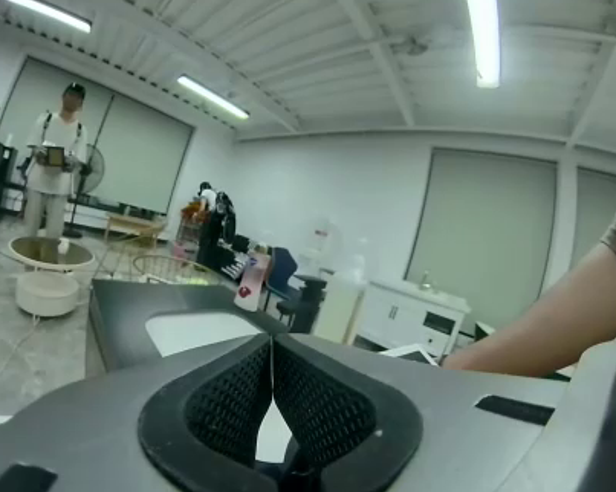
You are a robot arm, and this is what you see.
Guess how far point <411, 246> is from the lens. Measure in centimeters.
~292.2 centimeters.
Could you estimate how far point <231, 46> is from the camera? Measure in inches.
~81.0 inches.
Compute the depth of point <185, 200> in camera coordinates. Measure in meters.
~4.225 meters.
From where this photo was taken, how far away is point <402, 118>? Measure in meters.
~2.892 meters.
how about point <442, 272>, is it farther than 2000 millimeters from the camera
Yep.
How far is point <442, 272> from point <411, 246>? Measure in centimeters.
~49.0 centimeters.
